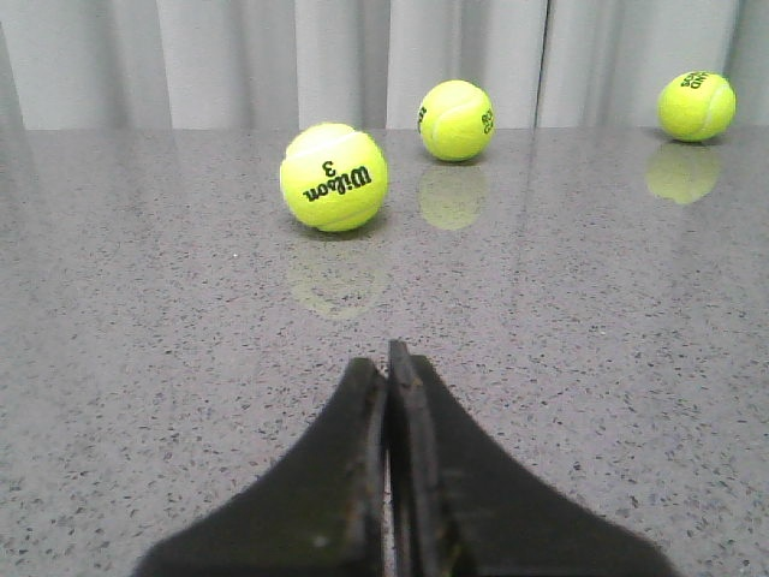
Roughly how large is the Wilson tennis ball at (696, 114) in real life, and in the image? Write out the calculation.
Physical size ≈ 6.5 cm
Endpoints: (696, 71), (696, 141)
Apparent size = 141 - 71 = 70 px
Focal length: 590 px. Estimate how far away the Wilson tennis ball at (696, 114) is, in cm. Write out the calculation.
Depth = focal length × physical size / apparent size = 590 × 6.5 / 70 = 54.8 cm
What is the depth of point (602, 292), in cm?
31.5
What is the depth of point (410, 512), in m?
0.09
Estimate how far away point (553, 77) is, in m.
0.64
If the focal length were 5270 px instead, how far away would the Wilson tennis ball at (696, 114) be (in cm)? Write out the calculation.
Depth = focal length × physical size / apparent size = 5270 × 6.5 / 70 = 489.4 cm
